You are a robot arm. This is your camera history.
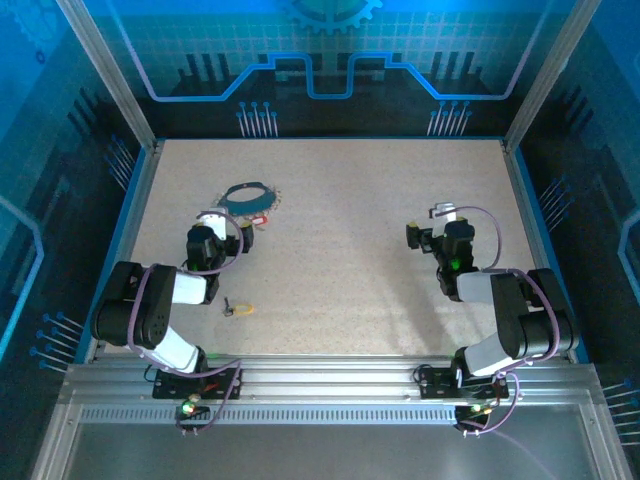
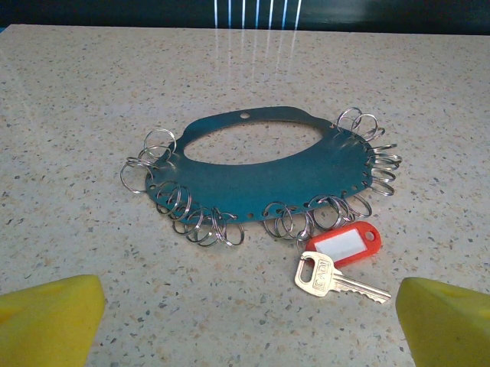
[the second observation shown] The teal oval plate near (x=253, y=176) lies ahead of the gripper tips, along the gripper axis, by 129 millimetres.
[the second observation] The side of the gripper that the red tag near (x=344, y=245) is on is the right.
